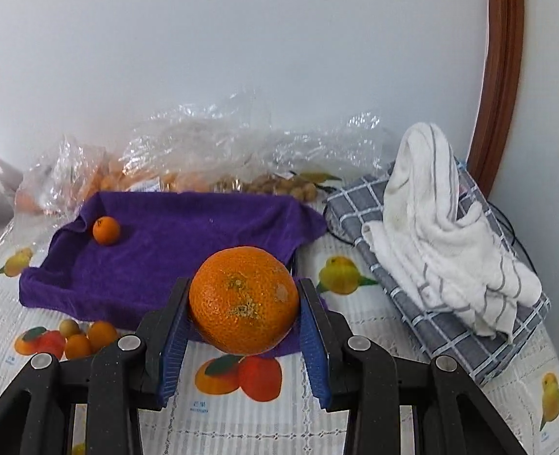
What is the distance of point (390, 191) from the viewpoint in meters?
0.41

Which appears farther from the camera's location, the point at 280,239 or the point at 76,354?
the point at 280,239

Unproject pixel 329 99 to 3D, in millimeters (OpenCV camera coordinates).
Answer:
(88, -214, 471)

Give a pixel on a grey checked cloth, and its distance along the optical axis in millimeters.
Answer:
[476, 331], 256 millimeters

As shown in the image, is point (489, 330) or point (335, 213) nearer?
point (489, 330)

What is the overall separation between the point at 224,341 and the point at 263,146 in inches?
14.26

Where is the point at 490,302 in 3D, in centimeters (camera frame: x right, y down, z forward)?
(23.1, 8.3, 26.0)

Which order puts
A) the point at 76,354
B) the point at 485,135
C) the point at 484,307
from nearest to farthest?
1. the point at 76,354
2. the point at 484,307
3. the point at 485,135

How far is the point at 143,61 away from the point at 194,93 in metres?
0.11

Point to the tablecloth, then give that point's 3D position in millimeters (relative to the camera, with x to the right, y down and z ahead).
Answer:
(238, 438), at (-30, 185, 215)

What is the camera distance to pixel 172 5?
35.6cm

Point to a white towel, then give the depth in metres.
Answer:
(448, 239), 0.283 metres

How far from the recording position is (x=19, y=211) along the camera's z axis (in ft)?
1.43

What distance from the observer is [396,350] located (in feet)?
0.92

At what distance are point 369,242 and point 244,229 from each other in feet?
0.54

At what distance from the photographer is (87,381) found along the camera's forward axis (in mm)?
58

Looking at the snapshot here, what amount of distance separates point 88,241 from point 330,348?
426mm

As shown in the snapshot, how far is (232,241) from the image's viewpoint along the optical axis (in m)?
0.39

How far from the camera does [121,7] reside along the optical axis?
344 millimetres

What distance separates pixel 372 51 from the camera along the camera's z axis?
41.8 centimetres
